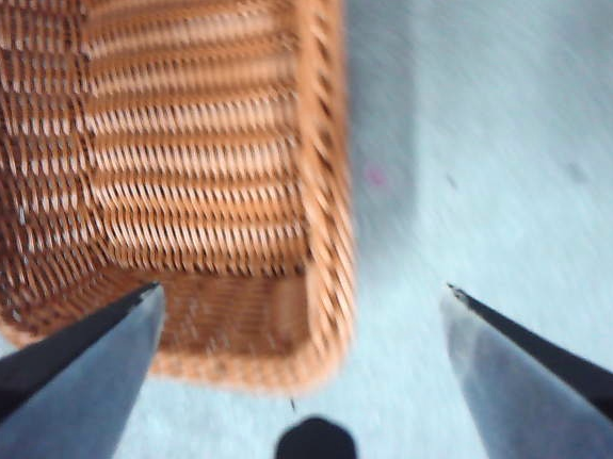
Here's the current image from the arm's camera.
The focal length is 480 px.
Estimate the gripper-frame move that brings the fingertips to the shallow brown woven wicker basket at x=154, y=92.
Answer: left 3.4 inches, then up 1.3 inches, then forward 6.1 inches
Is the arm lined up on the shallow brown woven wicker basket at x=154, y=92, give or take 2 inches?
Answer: no
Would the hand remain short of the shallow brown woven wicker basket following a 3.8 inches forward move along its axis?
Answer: yes
